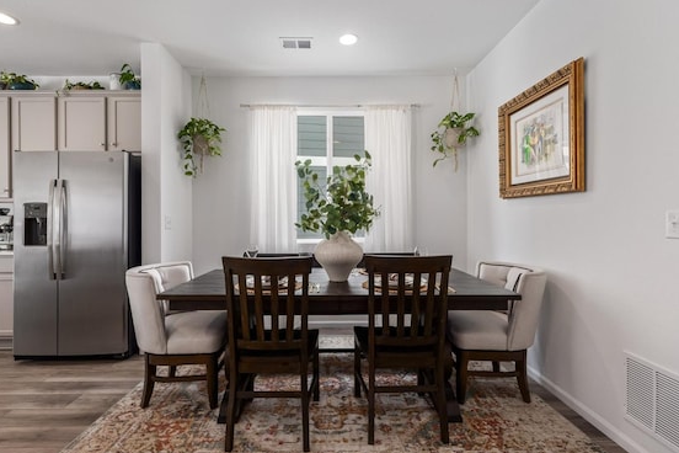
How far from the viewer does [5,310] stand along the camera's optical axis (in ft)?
11.1

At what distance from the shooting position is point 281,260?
5.97ft

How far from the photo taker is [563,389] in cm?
251

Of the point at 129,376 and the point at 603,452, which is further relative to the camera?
the point at 129,376

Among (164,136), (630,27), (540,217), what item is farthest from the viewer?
(164,136)

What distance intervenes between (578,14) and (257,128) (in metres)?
2.95

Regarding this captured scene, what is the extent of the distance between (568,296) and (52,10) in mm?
4198

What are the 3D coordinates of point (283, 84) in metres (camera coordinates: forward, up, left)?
(4.11, 1.59, 0.63)

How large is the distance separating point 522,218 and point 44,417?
3.59 metres

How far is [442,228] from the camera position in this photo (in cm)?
423

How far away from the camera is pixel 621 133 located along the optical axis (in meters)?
1.99

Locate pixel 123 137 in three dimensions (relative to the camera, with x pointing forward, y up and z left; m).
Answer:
(3.61, 0.88, 2.14)

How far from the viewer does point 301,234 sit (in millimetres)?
4213

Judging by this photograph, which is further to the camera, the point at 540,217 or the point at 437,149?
the point at 437,149

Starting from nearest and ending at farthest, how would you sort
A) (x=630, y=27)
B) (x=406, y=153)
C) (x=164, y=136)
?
(x=630, y=27) < (x=164, y=136) < (x=406, y=153)

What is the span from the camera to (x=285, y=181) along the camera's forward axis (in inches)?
160

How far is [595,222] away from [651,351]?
72 centimetres

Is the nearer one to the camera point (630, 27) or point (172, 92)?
point (630, 27)

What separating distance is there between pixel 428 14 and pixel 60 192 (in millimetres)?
3340

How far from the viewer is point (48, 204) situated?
10.2ft

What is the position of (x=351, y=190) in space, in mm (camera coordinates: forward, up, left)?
(2355, 231, -70)

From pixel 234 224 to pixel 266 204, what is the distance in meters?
0.45

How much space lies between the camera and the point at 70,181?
311 centimetres
